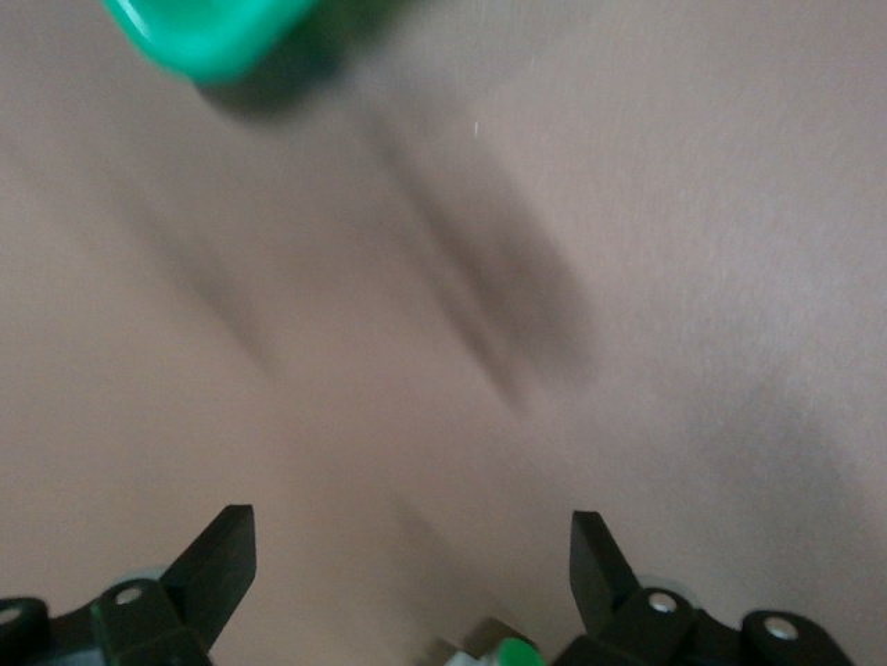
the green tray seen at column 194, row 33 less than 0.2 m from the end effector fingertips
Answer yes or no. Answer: Yes
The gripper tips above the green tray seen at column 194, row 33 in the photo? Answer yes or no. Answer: No
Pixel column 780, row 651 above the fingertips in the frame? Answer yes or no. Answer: No
